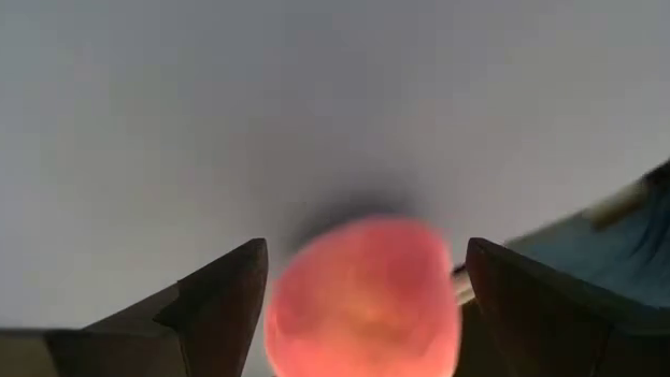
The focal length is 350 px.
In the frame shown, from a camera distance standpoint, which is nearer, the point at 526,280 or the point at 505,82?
the point at 526,280

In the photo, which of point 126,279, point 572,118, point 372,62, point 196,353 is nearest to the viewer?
point 196,353

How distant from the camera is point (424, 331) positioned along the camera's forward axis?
0.387 feet

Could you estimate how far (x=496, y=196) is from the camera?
0.153 meters

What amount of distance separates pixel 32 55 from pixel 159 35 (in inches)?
1.29

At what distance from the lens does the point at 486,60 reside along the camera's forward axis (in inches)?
4.29

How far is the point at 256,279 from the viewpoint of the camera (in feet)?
0.303

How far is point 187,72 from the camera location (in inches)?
3.88

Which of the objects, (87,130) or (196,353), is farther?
(87,130)

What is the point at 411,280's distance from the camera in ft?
0.407

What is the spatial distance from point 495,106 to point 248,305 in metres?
0.103

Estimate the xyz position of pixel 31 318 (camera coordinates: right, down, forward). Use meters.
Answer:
(-0.147, 0.063, 0.167)

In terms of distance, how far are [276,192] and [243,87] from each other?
0.146 ft

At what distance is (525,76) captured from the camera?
0.115 metres

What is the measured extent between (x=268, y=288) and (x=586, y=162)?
15.4cm

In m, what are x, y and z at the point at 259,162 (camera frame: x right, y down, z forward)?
(-0.027, -0.009, 0.124)

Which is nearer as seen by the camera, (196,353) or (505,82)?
(196,353)

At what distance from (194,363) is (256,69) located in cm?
7.7

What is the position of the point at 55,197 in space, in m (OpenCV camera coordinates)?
(-0.098, 0.003, 0.121)

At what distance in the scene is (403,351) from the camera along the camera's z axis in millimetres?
115

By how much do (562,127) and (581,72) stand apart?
0.022 m

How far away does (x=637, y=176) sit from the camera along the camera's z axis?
6.23 inches

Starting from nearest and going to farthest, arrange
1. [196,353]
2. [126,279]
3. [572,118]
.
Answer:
[196,353] → [572,118] → [126,279]
